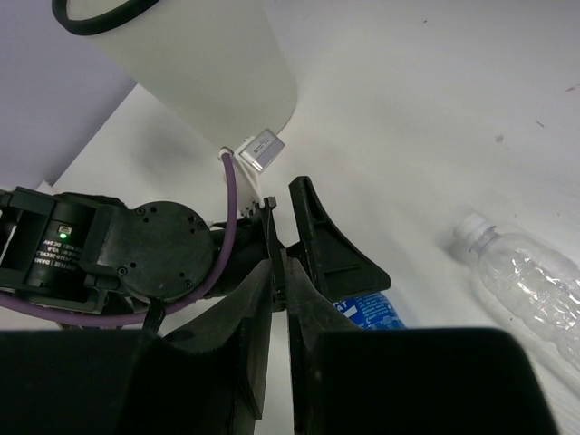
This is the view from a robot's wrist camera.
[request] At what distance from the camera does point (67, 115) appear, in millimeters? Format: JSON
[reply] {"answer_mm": 652}
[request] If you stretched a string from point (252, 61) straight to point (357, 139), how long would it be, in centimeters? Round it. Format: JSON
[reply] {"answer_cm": 16}
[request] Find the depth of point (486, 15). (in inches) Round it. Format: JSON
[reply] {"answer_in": 18}
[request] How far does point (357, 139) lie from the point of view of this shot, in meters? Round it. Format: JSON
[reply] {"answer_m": 0.45}
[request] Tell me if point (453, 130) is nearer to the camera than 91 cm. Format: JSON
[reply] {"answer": true}
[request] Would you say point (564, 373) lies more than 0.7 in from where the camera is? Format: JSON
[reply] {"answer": true}
